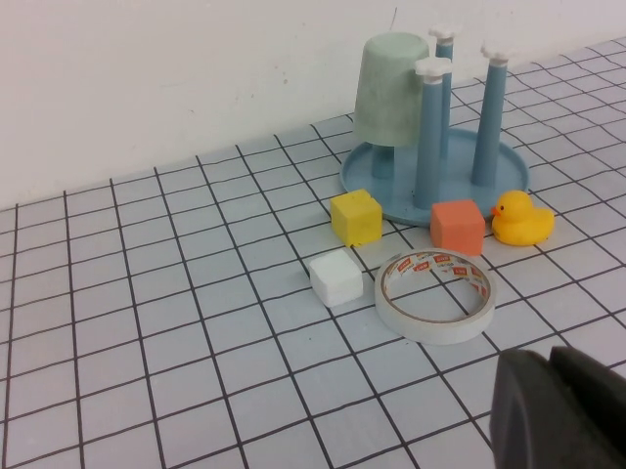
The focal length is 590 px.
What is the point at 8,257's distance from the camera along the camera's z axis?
1.669 feet

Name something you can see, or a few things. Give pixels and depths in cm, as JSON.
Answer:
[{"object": "cup", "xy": [390, 88], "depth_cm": 48.2}, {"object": "stand", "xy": [509, 178], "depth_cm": 55.6}]

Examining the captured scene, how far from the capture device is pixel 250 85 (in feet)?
2.017

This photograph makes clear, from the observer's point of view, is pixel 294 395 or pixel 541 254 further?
pixel 541 254

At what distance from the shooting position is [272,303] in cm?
44.3

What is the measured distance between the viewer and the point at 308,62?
62.8cm

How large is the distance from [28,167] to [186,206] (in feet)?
0.506

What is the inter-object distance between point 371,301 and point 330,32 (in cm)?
31.9

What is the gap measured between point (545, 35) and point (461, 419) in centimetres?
58.0

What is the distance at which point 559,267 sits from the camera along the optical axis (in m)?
0.457

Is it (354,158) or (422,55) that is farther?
(354,158)

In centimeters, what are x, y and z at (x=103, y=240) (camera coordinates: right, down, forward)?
(-18.4, 0.2, 52.0)

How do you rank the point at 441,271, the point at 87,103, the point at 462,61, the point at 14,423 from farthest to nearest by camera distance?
the point at 462,61 > the point at 87,103 > the point at 441,271 > the point at 14,423

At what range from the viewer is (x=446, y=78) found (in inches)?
18.31

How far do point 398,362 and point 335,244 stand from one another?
0.136m

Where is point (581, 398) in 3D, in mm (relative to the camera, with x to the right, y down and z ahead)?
(41, 25, 93)

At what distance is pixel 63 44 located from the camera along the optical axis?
0.519 metres

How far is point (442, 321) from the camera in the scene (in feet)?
1.309
